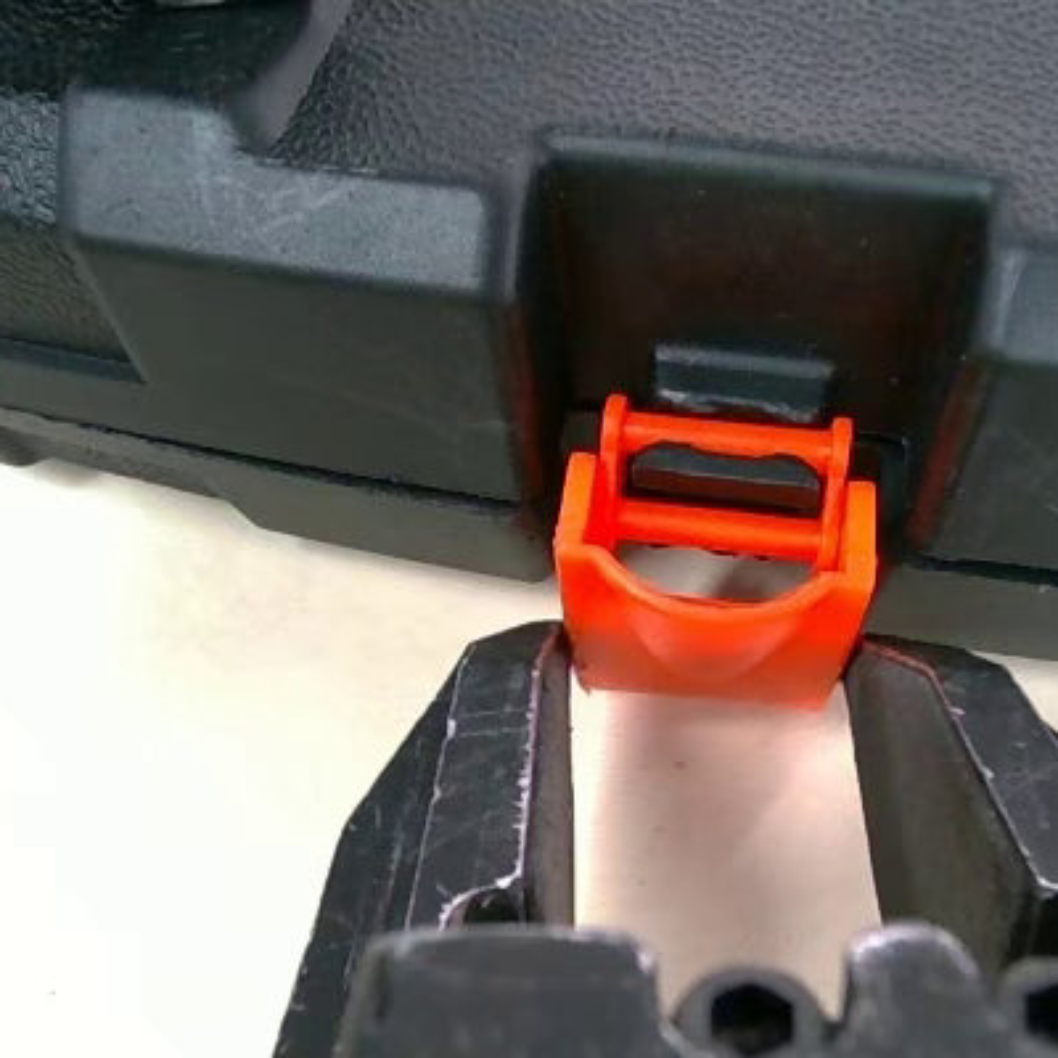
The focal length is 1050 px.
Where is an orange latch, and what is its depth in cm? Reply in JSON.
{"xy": [638, 636], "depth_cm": 9.4}
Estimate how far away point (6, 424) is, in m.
0.119
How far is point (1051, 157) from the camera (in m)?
0.077
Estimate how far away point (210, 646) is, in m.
0.130
